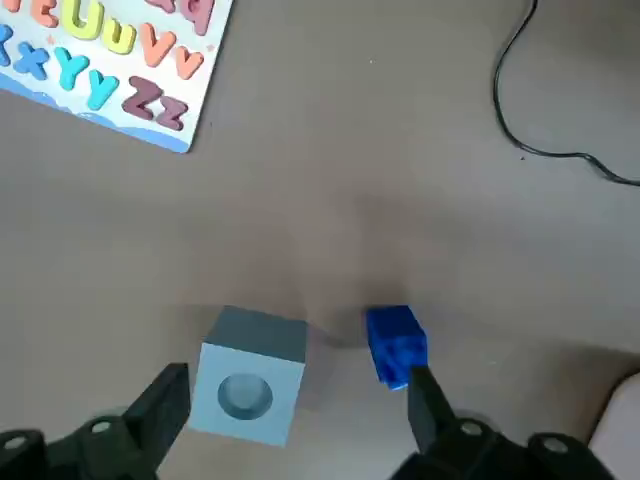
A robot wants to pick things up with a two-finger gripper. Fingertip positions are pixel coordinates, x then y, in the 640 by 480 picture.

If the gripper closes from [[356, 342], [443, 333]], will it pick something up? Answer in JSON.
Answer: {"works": true}

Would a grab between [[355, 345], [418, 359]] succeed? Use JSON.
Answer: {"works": true}

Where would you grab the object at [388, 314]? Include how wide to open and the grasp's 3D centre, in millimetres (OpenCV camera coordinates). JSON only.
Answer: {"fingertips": [[362, 365], [438, 335]], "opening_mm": 76, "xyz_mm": [73, 98, 361]}

